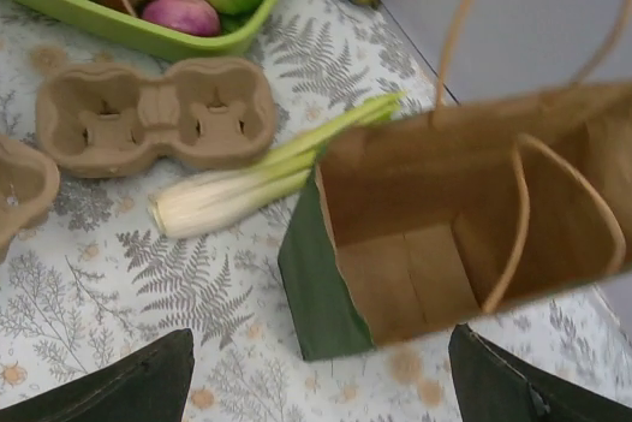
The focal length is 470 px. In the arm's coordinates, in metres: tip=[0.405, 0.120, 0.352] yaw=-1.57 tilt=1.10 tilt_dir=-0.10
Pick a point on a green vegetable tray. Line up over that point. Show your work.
Green vegetable tray: pixel (115, 27)
Where the gripper would land: (260, 371)
Error right in the picture ≈ -0.154 m
Error up in the picture ≈ 0.321 m
Picture right, in the arm's axes = (cos(yaw), sin(yaw)) = (cos(-1.57), sin(-1.57)) = (0.001, -1.000)
Picture up, in the arm's axes = (-sin(yaw), cos(yaw)) = (1.000, 0.001)
Move = error right × picture right + error up × picture up = -0.154 × (0.001, -1.000) + 0.321 × (1.000, 0.001) = (0.321, 0.154) m
New position = tip + move = (0.405, 0.120) + (0.321, 0.154) = (0.726, 0.274) m
Length of the move = √(0.321² + 0.154²) = 0.356 m
Lined up before the move (within 0.02 m)? 0.356 ≥ 0.02, so no
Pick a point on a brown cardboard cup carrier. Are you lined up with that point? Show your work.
Brown cardboard cup carrier: pixel (449, 214)
Where the gripper would land: (260, 371)
Error right in the picture ≈ 0.187 m
Error up in the picture ≈ 0.160 m
Picture right, in the arm's axes = (cos(yaw), sin(yaw)) = (cos(-1.57), sin(-1.57)) = (0.001, -1.000)
Picture up, in the arm's axes = (-sin(yaw), cos(yaw)) = (1.000, 0.001)
Move = error right × picture right + error up × picture up = 0.187 × (0.001, -1.000) + 0.160 × (1.000, 0.001) = (0.160, -0.187) m
New position = tip + move = (0.405, 0.120) + (0.160, -0.187) = (0.565, -0.067) m
Length of the move = √(0.160² + (-0.187)²) = 0.246 m
Lined up (within 0.02 m)? 0.246 ≥ 0.02, so no
